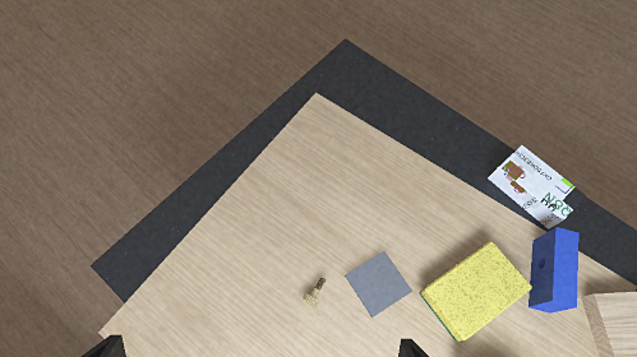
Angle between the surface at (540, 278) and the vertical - 0°
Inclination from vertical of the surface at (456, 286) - 90°
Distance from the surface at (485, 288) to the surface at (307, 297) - 0.21 m
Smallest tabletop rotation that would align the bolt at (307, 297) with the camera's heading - 29°
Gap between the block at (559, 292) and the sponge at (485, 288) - 0.01 m
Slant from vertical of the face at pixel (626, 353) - 90°
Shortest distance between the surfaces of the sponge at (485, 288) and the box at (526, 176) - 0.08 m
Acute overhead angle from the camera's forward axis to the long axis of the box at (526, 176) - 44°
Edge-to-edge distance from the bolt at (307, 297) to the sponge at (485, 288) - 0.11 m
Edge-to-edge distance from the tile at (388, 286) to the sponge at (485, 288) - 0.01 m
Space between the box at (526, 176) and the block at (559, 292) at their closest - 0.02 m
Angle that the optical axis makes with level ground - 64°
